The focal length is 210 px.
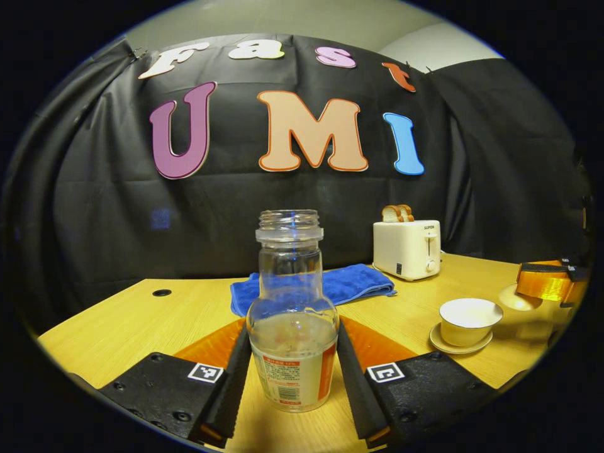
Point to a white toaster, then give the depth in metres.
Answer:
(407, 248), 0.496 metres

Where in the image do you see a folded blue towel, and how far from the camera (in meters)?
(352, 283), 0.447 meters

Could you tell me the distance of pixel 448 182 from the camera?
0.78 metres

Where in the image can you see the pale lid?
(518, 299)

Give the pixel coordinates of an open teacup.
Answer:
(468, 320)

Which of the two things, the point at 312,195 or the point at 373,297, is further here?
the point at 312,195

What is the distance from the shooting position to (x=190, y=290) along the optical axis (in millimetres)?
459

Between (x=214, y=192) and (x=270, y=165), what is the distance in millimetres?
182

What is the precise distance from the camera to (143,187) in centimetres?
47.0

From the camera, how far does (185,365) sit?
0.06m

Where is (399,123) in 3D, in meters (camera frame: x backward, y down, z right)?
(-0.686, -0.506, 0.422)

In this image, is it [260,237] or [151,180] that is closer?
[260,237]

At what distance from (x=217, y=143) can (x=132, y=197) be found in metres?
0.34

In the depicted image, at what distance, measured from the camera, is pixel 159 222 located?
49.2 centimetres

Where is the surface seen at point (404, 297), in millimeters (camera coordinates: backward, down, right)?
(-389, 180, 233)

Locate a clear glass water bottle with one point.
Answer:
(292, 314)

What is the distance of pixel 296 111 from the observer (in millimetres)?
545

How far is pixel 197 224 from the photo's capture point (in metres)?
0.52

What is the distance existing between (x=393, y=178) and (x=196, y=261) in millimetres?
748

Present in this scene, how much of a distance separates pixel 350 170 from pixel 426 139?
1.683ft

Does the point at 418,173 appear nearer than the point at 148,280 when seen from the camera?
No

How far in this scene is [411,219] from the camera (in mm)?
558
